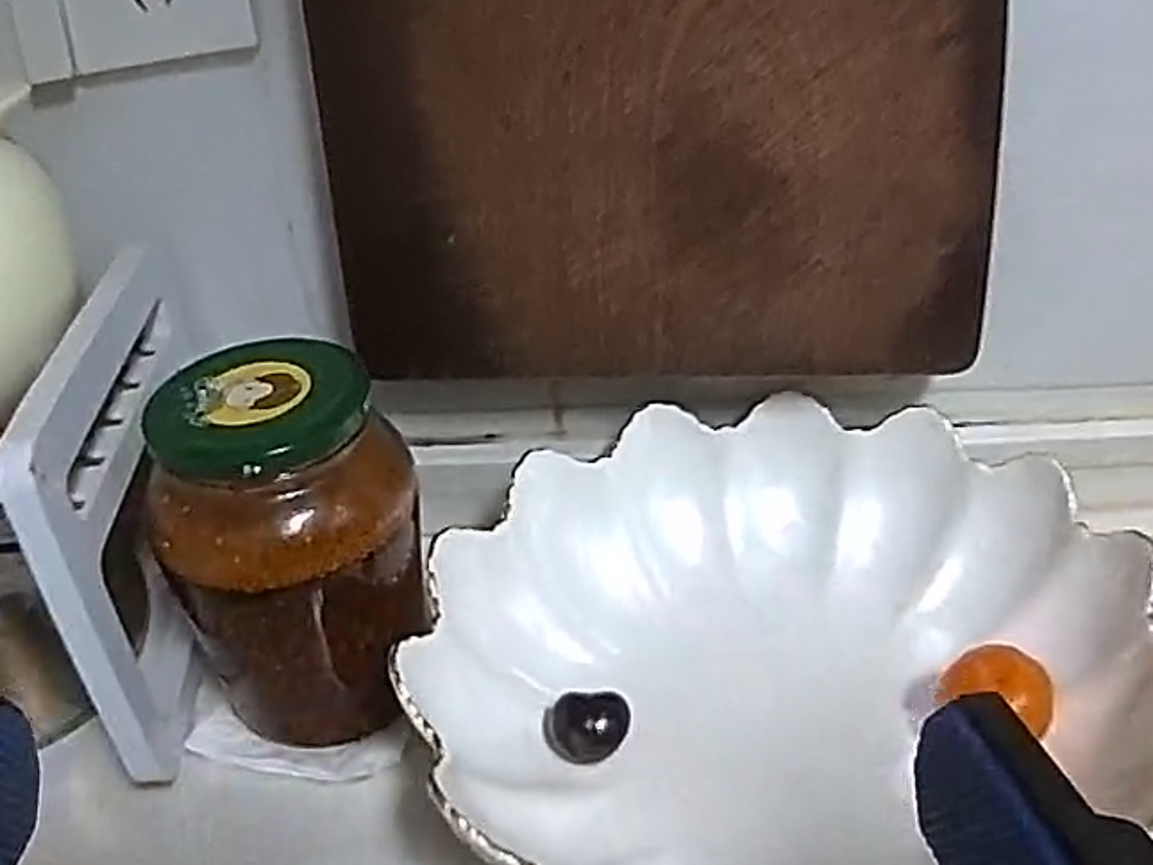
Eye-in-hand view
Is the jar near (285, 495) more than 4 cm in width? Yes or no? yes
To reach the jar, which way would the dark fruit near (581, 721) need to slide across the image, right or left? left
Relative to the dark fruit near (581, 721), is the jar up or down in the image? up
